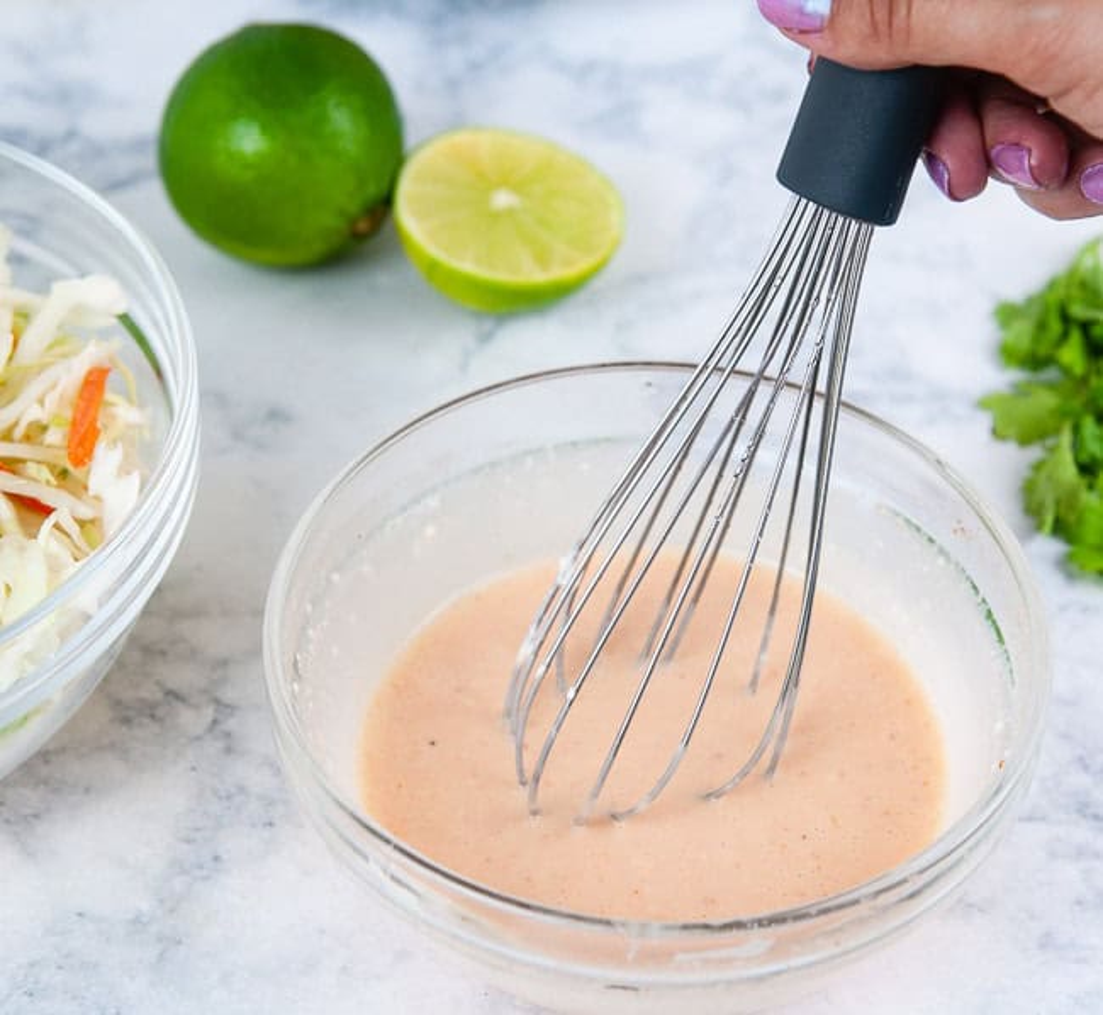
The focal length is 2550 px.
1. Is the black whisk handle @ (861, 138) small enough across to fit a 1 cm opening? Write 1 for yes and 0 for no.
0
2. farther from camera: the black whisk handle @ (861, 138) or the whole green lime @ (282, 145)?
Depth comparison of the black whisk handle @ (861, 138) and the whole green lime @ (282, 145): the farther is the whole green lime.
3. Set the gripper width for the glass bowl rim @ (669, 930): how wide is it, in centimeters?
The width across the glass bowl rim @ (669, 930) works out to 13.4 cm.
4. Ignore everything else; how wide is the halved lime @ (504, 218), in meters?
The physical width of the halved lime @ (504, 218) comes out to 0.055 m.
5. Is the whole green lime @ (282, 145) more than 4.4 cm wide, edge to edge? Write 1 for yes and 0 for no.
1
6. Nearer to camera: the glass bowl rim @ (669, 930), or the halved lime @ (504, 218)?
Between the halved lime @ (504, 218) and the glass bowl rim @ (669, 930), the nearer to the camera turns out to be the glass bowl rim.
